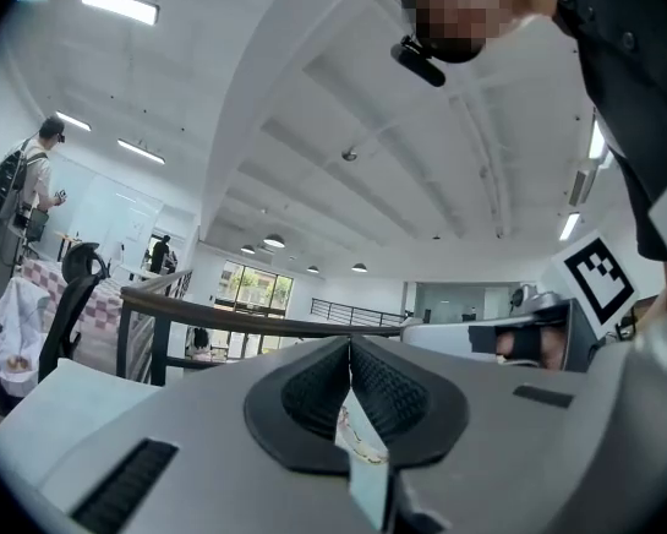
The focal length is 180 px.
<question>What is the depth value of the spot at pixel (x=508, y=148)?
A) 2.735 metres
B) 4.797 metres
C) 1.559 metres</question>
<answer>C)</answer>
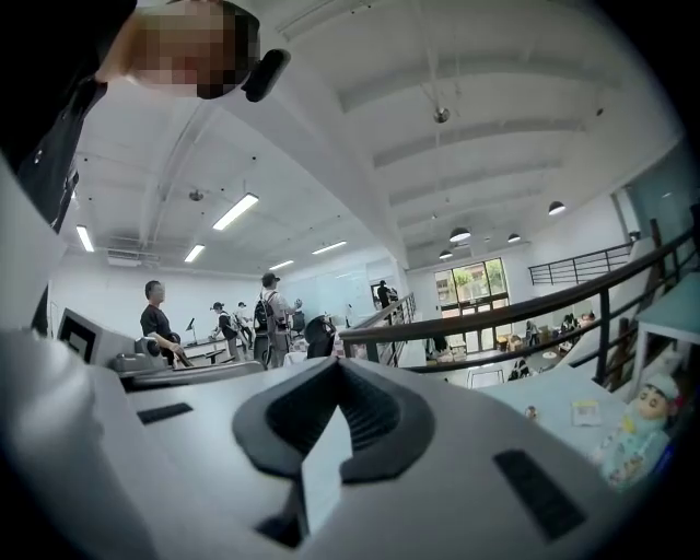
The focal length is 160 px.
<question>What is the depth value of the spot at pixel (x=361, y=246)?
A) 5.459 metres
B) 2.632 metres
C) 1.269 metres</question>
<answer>A)</answer>
